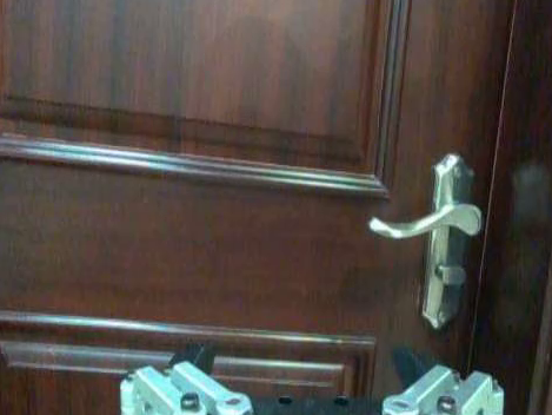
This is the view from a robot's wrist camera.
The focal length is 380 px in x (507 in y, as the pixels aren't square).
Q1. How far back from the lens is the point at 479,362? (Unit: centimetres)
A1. 41.5 cm

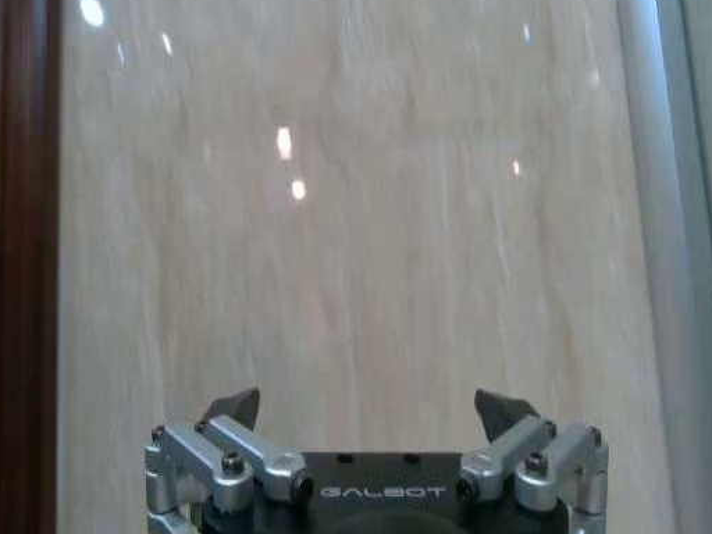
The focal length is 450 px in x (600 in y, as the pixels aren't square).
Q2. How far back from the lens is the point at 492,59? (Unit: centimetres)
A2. 39.3 cm

